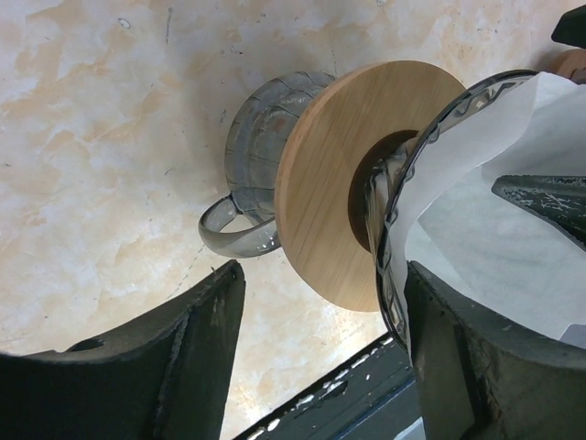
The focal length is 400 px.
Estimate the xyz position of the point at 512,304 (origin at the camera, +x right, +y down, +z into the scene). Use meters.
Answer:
(0.094, 0.036, 0.162)

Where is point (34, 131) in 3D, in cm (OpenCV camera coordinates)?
(-13.1, -4.5, 20.9)

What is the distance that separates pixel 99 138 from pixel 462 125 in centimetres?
18.9

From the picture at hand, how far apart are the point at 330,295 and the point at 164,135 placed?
13.5 centimetres

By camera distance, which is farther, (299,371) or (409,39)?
(299,371)

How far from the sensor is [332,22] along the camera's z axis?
259 millimetres

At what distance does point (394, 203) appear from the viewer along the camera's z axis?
11.7cm

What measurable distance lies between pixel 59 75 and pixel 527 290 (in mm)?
245

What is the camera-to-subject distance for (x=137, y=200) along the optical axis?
0.238m

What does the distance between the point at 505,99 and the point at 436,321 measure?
0.070 meters

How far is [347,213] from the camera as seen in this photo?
0.174 m

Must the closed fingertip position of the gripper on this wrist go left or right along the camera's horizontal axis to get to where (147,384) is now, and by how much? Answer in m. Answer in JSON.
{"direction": "left", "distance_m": 0.036}

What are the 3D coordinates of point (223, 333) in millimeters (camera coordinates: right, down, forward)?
(-21, 34, 121)

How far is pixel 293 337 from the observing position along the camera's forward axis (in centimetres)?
31.5

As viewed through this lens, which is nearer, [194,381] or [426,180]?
[194,381]

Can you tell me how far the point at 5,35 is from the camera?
0.194 metres

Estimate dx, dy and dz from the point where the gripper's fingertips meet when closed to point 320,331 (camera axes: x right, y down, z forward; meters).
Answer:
(0.012, 0.072, 0.177)

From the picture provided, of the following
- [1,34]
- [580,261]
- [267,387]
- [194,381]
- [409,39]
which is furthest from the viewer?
[267,387]

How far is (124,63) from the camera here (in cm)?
21.7

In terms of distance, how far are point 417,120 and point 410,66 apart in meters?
0.024

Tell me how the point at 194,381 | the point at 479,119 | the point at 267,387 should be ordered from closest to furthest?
the point at 194,381 < the point at 479,119 < the point at 267,387

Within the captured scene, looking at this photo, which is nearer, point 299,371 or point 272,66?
point 272,66

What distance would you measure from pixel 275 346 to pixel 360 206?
174 mm

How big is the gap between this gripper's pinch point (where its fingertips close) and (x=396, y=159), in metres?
0.054

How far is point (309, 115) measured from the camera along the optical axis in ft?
0.511

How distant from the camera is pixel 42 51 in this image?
201 millimetres

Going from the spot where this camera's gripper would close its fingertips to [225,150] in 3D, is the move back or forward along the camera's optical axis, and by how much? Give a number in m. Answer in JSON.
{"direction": "forward", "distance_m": 0.102}
